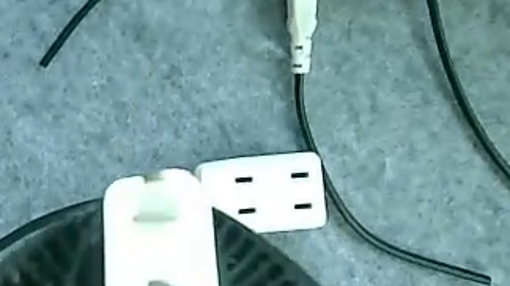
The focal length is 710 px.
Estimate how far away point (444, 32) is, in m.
0.30
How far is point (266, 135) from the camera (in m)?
0.29
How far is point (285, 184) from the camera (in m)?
0.27
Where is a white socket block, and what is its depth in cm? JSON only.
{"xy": [161, 277], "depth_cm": 10.7}
